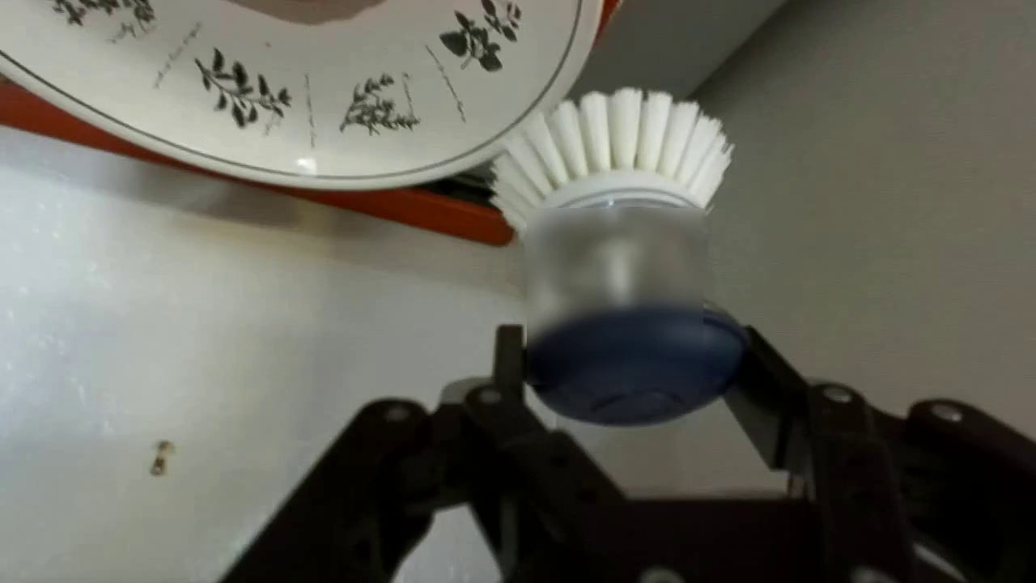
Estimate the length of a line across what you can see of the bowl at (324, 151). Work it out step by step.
True span ≈ 29.0 cm
Opposite edges: (36, 95), (563, 95)
Apparent span = 563 - 36 = 527 px
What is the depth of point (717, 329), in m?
0.142
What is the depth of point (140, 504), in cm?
39.2
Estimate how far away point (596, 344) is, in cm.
13.9
